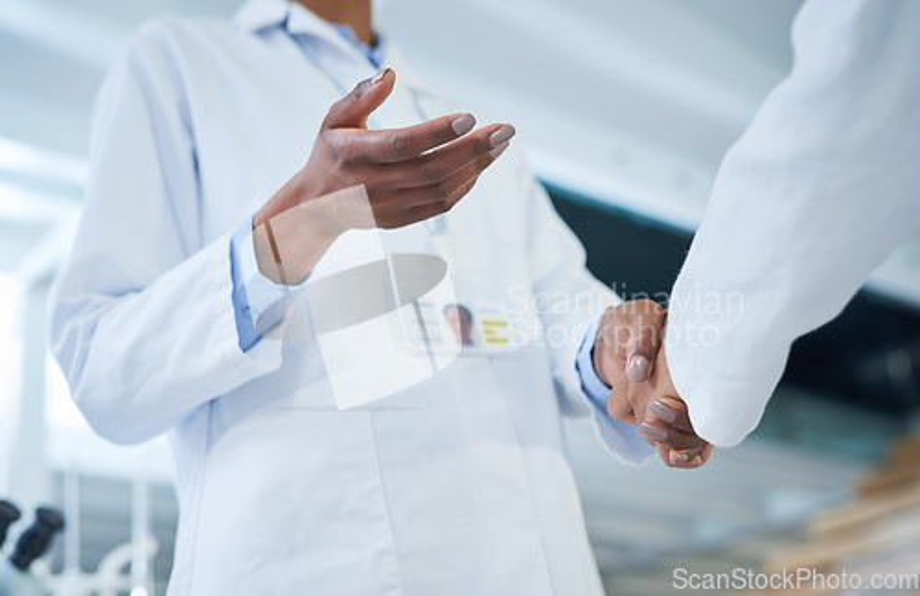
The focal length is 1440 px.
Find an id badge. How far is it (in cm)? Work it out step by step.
Pixel: (464, 326)
Edges: (403, 326), (527, 333)
Size in the image = √((527 - 403)² + (333 - 326)²) = 124 px
Physical size ≈ 9.0 cm
Depth = focal length · physical size / size in the image = 1440 · 9.0 / 124 = 104.5 cm
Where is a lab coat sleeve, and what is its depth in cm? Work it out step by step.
Pixel: (148, 269)
Edges: (140, 37), (155, 435)
Size in the image = √((155 - 140)² + (435 - 37)²) = 398 px
Physical size ≈ 30.3 cm
Depth = focal length · physical size / size in the image = 1440 · 30.3 / 398 = 109.6 cm
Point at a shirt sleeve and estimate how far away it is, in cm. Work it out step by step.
Pixel: (254, 289)
Edges: (243, 221), (260, 337)
Size in the image = √((260 - 243)² + (337 - 221)²) = 117 px
Physical size ≈ 8.3 cm
Depth = focal length · physical size / size in the image = 1440 · 8.3 / 117 = 102.2 cm
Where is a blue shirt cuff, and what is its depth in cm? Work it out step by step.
Pixel: (602, 420)
Edges: (582, 341), (633, 464)
Size in the image = √((633 - 582)² + (464 - 341)²) = 133 px
Physical size ≈ 10.8 cm
Depth = focal length · physical size / size in the image = 1440 · 10.8 / 133 = 116.9 cm
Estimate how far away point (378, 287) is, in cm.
101.0
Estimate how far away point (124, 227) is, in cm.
111.7
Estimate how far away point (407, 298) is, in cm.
100.5
